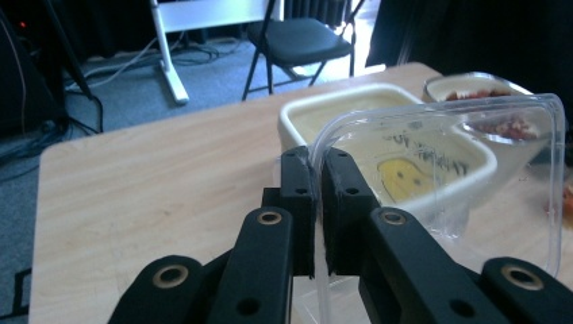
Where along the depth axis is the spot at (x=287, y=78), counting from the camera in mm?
In this image, the depth of the spot at (x=287, y=78) is roughly 1745 millimetres.
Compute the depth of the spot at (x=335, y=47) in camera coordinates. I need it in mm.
The distance from the camera to the spot at (x=335, y=47) is 1183 millimetres.
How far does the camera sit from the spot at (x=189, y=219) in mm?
From the viewpoint of this photo, the spot at (x=189, y=219) is 364 millimetres away.
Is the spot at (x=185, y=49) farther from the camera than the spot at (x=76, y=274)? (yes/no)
yes
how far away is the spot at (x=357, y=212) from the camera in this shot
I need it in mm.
In this image, the depth of the spot at (x=357, y=212) is roughly 79 millimetres.
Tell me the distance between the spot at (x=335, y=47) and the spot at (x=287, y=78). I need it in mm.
The direct distance between the spot at (x=335, y=47) and the spot at (x=287, y=78) works out to 596 millimetres.
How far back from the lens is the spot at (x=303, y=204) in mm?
The spot at (x=303, y=204) is at a depth of 82 millimetres.
